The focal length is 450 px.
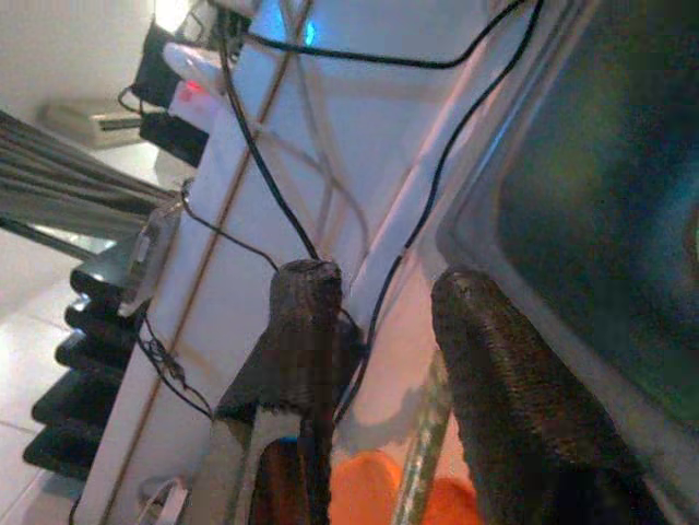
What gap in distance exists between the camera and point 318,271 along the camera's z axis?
0.098 meters

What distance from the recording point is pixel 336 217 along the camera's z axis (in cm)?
46.9

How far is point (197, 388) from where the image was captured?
0.541 m

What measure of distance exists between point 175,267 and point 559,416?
47.0cm

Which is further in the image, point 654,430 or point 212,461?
point 654,430

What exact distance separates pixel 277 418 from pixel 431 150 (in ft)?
1.392

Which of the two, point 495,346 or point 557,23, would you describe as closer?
point 495,346

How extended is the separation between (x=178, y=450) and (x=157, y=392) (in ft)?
0.308

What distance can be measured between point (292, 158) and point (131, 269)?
19.5cm

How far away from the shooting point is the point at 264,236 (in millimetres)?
463

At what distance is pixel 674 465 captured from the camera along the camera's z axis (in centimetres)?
13.8

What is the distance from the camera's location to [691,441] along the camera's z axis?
140 millimetres

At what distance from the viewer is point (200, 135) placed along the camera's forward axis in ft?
1.607

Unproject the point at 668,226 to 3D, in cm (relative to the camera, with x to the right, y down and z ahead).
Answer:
(25.8, -3.1, 35.2)

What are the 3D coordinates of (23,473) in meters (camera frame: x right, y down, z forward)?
(-0.519, 0.328, 0.687)

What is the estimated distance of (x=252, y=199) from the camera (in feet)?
1.464
